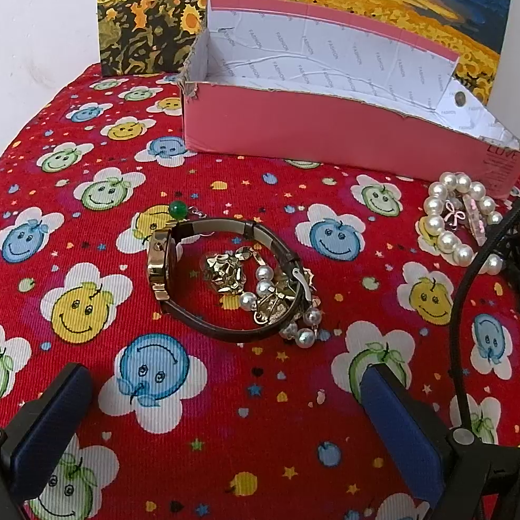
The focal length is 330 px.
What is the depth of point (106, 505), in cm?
8.4
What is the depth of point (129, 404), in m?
0.108
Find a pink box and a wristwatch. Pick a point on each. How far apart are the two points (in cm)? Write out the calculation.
Pink box: at (293, 80), depth: about 29.8 cm
Wristwatch: at (164, 242), depth: about 13.0 cm
Offset across the image: about 21.6 cm
Depth offset = 29.8 - 13.0 = 16.8 cm
Straight-line distance = sqrt(offset across the image^2 + depth offset^2) = sqrt(21.6^2 + 16.8^2) = 27.4 cm
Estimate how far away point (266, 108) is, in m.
0.169
